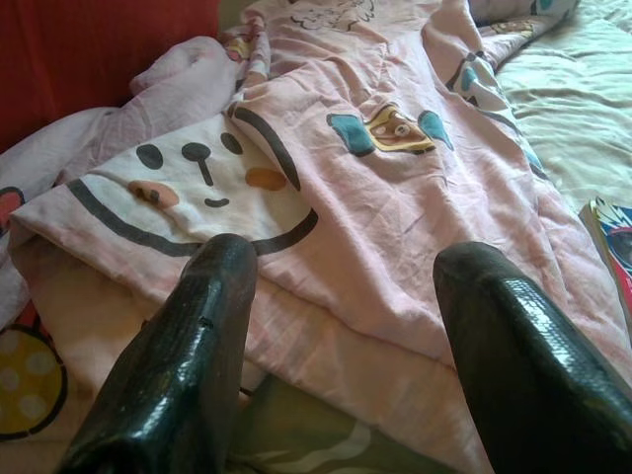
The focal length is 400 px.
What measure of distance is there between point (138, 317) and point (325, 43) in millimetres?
501

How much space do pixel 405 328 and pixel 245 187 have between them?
14.6 centimetres

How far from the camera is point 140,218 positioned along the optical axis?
243 mm

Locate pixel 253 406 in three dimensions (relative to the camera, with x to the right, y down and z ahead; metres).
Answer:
(-0.041, 0.113, 0.265)

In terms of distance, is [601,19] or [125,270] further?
[601,19]

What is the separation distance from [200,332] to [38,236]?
0.23 m

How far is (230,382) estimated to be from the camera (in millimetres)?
75

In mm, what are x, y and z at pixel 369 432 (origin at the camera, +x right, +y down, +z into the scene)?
(37, 129, 261)

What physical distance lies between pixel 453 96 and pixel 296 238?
0.28 metres

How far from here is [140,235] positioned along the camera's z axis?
0.781 feet

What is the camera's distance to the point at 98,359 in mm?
221

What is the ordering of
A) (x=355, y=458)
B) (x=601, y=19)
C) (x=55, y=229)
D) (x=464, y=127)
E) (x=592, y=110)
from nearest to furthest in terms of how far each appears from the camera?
1. (x=55, y=229)
2. (x=355, y=458)
3. (x=464, y=127)
4. (x=592, y=110)
5. (x=601, y=19)

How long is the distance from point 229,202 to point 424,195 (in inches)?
5.98

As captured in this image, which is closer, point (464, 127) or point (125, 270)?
point (125, 270)

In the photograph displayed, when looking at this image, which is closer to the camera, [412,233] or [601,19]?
[412,233]

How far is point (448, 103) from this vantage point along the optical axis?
16.88 inches

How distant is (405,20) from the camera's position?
64.9 cm

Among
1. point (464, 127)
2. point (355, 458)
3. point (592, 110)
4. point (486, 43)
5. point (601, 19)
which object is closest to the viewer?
point (355, 458)

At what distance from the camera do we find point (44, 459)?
0.23 metres

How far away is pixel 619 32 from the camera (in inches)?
26.87

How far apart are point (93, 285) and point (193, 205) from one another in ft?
0.25

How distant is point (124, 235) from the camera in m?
0.23

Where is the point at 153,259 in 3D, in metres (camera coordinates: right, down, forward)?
(-0.096, 0.013, 0.235)
